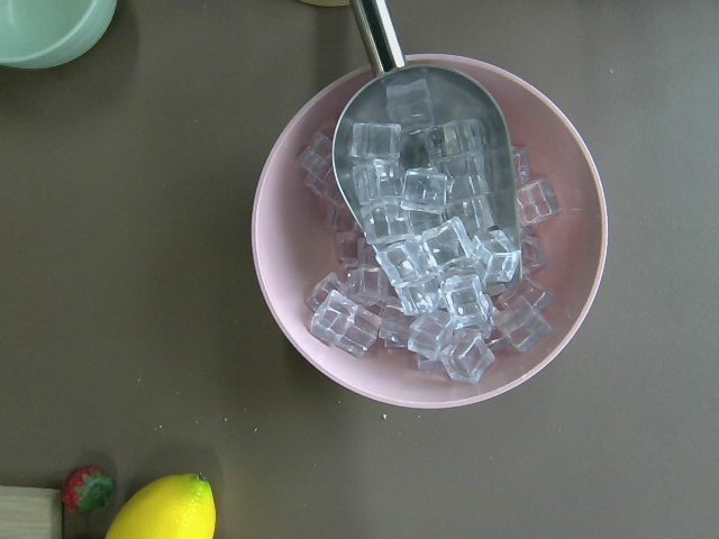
| pixel <512, 472> depth estimate | 39 centimeters |
| deeper object, pixel <110, 441> vs pixel <437, 56> | pixel <110, 441> |
| depth of pixel <116, 382> | 40 centimeters |
| viewer distance to pixel <548, 425> | 38 centimeters |
| pixel <82, 37> camera range | 36 centimeters |
| pixel <349, 36> depth from viewpoint | 39 centimeters |
